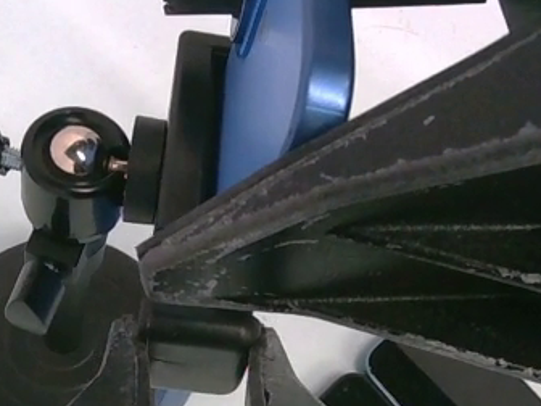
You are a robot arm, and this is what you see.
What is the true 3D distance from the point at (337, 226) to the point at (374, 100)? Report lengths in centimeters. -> 34.7
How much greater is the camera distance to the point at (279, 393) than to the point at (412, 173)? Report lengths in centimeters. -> 2.2
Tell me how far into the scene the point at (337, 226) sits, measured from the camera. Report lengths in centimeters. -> 9.5
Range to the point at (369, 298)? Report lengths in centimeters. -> 10.7
